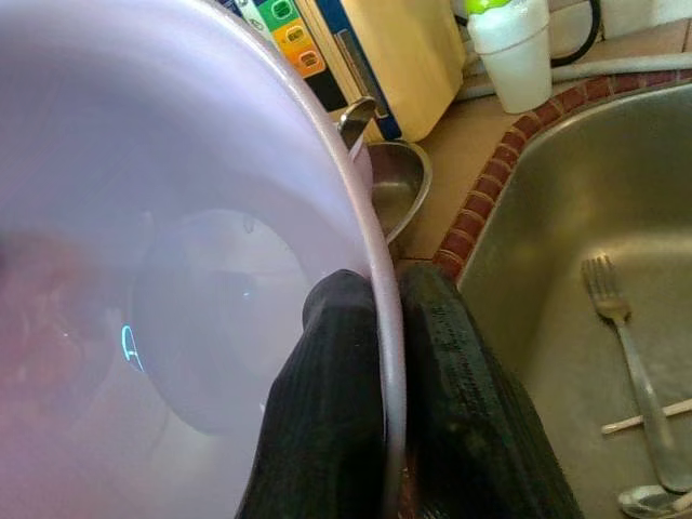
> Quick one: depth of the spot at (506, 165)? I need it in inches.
12.4 inches
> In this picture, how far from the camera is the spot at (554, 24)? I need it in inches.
14.4 inches
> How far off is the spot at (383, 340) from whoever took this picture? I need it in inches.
2.6 inches
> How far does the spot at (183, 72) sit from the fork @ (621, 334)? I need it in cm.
36.1 centimeters
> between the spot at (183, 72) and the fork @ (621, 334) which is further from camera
the fork @ (621, 334)
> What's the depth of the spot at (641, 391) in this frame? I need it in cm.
30.2 centimeters
